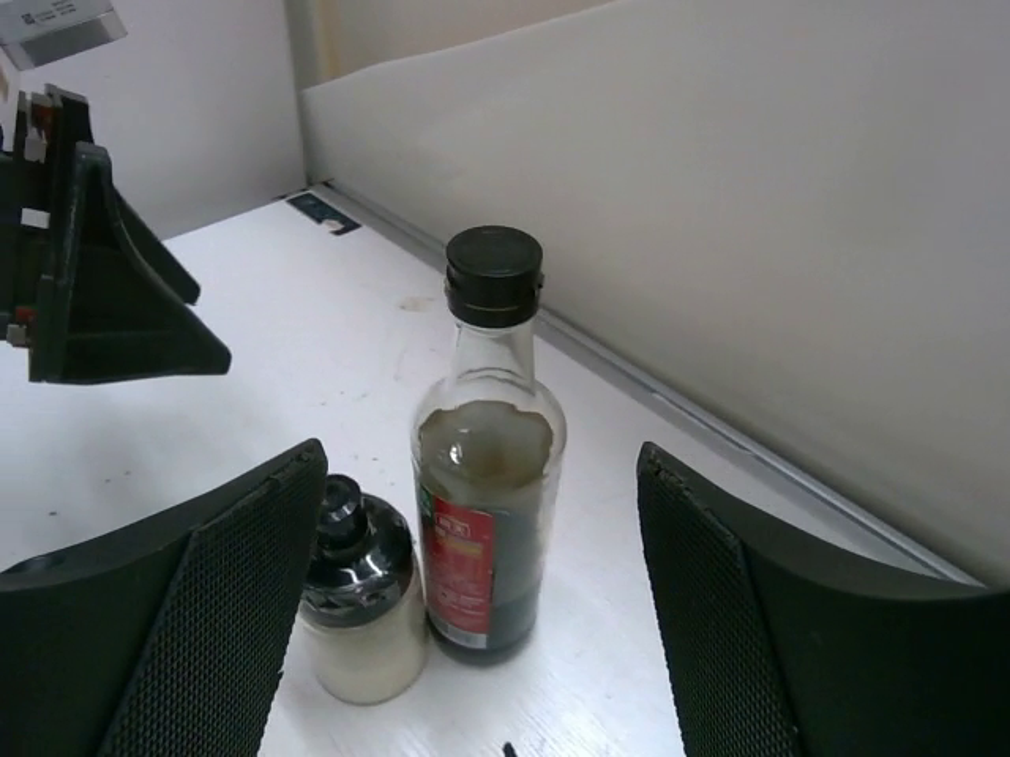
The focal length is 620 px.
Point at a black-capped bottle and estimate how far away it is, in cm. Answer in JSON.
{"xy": [490, 437], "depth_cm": 23.4}
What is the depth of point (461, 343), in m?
0.213
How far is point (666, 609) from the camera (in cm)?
12.0
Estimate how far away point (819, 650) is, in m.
0.062
